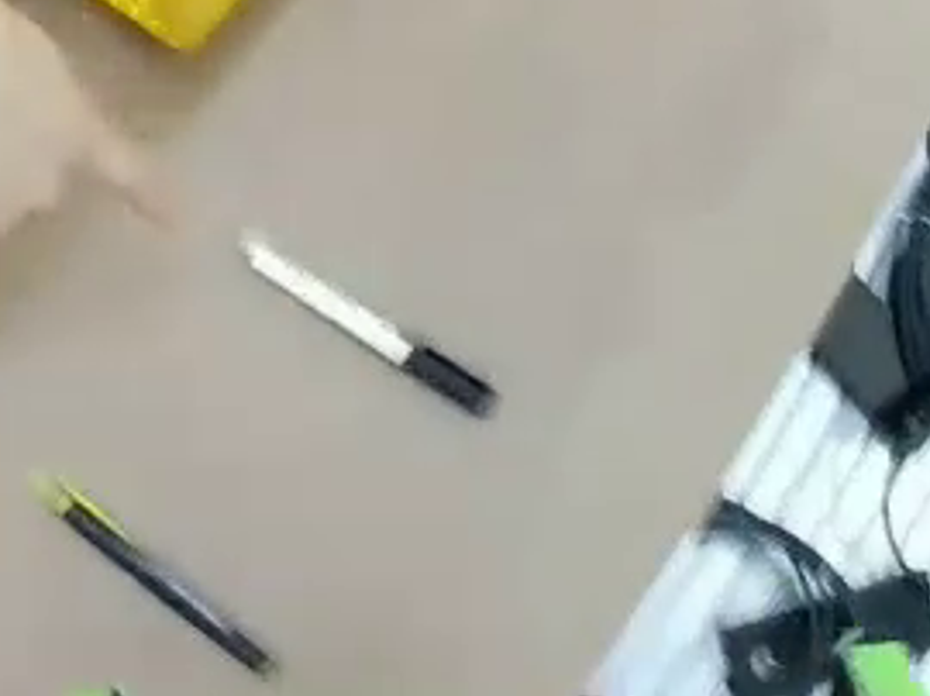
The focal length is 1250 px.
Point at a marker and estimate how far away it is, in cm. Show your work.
Pixel: (425, 363)
Edges: (244, 250), (492, 405)
Span in pixels = sqrt((492 - 244)**2 + (405 - 250)**2) = 292 px
True span ~ 13.5 cm
Depth = focal length * true span / span in pixels = 1250 * 13.5 / 292 = 57.8 cm
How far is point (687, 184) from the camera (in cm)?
62.4
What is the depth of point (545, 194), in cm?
60.8
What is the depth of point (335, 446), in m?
0.57
